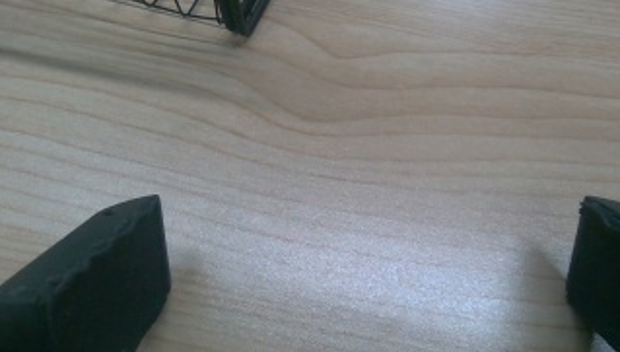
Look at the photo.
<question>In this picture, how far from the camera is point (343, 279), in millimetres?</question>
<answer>98 millimetres</answer>
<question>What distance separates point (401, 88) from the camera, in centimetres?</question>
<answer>12.4 centimetres</answer>
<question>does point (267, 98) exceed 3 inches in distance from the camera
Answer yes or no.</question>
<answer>Yes</answer>
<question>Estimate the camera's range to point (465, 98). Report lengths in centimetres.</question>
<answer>12.2 centimetres</answer>
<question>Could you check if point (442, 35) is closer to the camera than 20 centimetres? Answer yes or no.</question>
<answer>Yes</answer>
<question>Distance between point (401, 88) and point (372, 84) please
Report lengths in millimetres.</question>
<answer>9 millimetres</answer>
